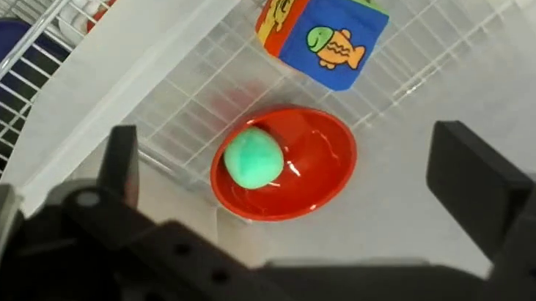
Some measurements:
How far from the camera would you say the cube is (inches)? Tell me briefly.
18.3 inches.
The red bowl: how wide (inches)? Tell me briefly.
Just about 6.7 inches.
